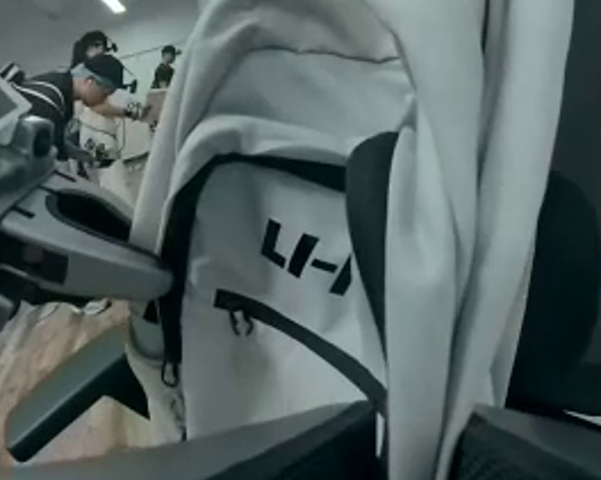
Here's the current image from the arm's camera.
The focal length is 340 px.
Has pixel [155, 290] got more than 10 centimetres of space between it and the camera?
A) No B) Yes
B)
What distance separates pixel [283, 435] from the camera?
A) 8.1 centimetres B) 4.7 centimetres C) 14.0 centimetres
A)
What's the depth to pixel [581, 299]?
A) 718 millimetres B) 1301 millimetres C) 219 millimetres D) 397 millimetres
C)
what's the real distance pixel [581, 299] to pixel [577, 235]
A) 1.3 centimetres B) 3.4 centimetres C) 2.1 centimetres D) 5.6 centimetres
D)
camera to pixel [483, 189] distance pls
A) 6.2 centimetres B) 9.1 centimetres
B)
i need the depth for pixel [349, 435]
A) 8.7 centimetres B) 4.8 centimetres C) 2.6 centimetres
A)
